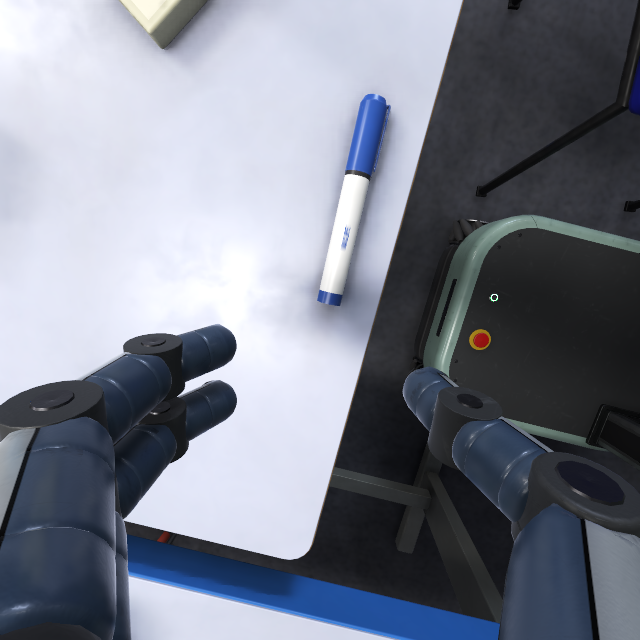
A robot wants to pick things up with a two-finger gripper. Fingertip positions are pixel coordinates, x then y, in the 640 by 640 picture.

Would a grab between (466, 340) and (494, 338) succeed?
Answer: Yes

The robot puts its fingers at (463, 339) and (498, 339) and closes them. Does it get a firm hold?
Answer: Yes

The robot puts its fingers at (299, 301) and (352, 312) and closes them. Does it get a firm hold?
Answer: No

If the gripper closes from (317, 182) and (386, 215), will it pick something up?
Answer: Yes

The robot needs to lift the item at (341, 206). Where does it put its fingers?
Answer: [[322, 200], [377, 214]]

